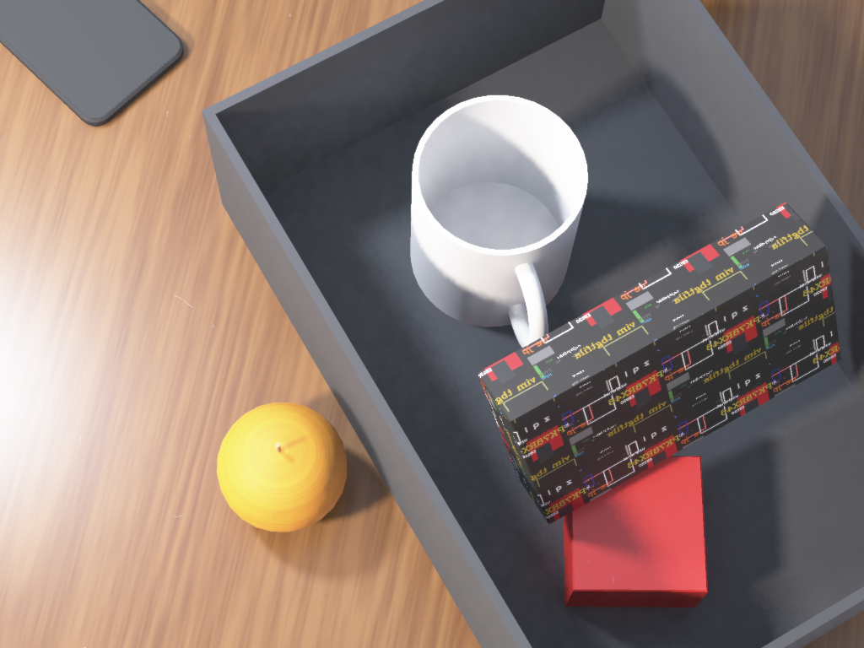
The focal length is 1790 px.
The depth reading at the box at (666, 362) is 87 cm.
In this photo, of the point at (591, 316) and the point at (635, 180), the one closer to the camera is the point at (591, 316).
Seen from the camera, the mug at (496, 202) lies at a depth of 103 cm.
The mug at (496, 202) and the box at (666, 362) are 20 cm apart.
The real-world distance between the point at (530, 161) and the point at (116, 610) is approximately 33 cm.
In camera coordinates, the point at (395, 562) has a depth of 97 cm.
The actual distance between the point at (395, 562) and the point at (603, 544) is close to 12 cm.
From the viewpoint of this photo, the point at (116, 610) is 95 cm away.
